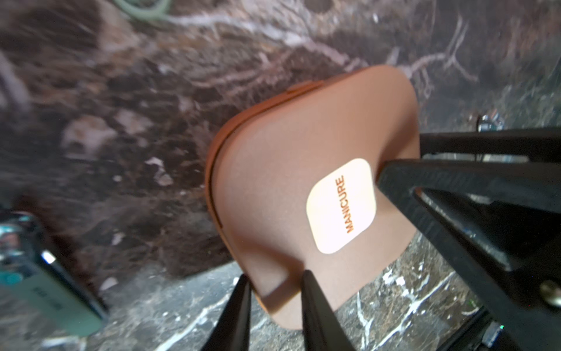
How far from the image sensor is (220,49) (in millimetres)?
82

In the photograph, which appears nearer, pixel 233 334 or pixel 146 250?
pixel 233 334

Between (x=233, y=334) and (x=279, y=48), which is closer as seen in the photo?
(x=233, y=334)

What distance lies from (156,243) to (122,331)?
4.4 centimetres

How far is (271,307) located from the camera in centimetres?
8.9

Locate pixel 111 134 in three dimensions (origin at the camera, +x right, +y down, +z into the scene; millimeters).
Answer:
(-62, -12, 74)

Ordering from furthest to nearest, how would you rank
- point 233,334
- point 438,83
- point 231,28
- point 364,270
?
point 438,83 > point 364,270 > point 231,28 > point 233,334

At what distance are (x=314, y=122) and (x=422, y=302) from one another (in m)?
0.252

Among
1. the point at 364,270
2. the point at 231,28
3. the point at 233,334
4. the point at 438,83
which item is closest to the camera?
the point at 233,334

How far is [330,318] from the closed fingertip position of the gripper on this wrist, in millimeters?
35

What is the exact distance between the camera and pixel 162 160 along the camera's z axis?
0.083 metres

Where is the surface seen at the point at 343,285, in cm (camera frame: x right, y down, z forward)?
(3.7, 5.9, 10.8)

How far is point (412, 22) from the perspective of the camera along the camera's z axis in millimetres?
120

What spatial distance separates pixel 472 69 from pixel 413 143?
0.374 ft

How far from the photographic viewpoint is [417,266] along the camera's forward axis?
0.627ft

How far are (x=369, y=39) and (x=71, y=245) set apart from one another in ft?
0.548

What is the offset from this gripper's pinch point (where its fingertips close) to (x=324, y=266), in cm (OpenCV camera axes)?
(2.4, -0.6, 0.3)

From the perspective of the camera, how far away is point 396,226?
0.116 meters

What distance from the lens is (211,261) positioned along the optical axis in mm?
102

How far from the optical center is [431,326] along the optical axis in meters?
0.238

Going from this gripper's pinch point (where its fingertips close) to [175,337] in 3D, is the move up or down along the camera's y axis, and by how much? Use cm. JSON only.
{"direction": "down", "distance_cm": 3.2}

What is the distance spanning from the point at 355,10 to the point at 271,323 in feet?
0.593

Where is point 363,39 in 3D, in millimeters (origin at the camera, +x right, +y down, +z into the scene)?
(48, -67, 108)

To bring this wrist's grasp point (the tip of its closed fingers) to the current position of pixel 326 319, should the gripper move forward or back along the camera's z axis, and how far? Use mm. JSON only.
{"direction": "back", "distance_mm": 30}

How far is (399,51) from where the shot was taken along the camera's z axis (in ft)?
0.397

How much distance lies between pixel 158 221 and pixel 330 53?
0.114 meters

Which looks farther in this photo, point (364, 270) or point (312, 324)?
point (364, 270)
